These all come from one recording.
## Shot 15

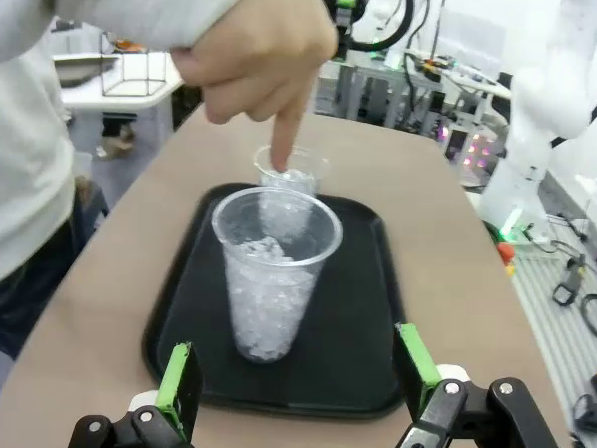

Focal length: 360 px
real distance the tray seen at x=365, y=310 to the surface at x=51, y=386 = 343 millimeters
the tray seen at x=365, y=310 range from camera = 398 millimeters
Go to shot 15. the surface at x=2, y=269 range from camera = 362 millimeters
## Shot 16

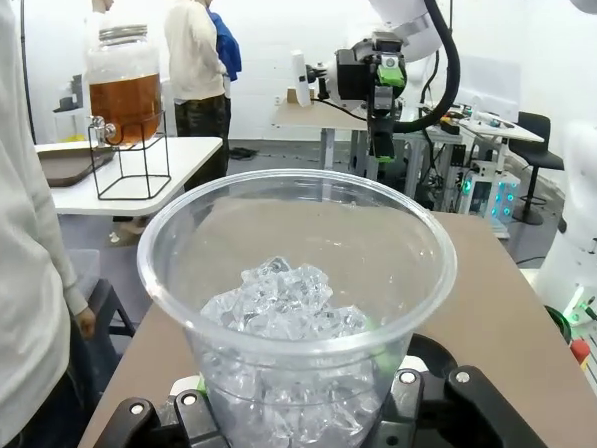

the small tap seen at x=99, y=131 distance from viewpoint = 633 millimeters
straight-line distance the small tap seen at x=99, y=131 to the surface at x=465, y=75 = 2391 millimeters
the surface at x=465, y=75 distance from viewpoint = 2216 millimeters
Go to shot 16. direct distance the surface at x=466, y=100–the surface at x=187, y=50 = 1897 millimeters
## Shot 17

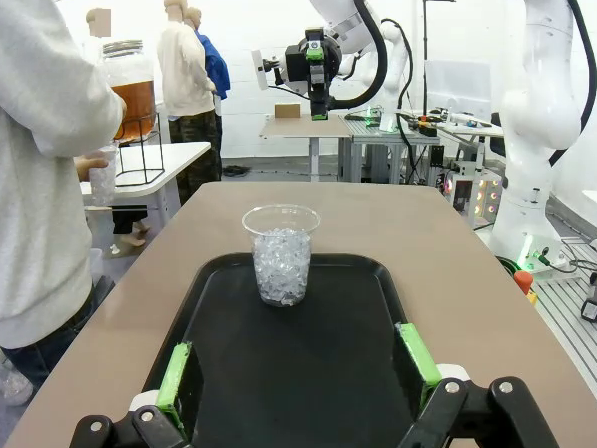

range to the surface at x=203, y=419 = 281 millimeters
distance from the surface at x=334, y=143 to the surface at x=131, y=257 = 2827 millimeters
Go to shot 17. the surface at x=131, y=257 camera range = 2326 millimeters
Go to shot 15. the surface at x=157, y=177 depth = 552 millimeters
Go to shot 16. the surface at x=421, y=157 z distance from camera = 2396 millimeters
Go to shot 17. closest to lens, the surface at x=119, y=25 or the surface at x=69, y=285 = the surface at x=69, y=285
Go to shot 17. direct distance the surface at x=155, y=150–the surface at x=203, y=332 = 1005 millimeters
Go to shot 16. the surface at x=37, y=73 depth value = 3198 millimeters
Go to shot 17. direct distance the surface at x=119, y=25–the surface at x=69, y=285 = 4206 millimeters
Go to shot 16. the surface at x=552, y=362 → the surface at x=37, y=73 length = 4850 millimeters
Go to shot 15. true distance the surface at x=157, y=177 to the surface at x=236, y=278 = 367 millimeters
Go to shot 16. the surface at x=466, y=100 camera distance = 2309 millimeters
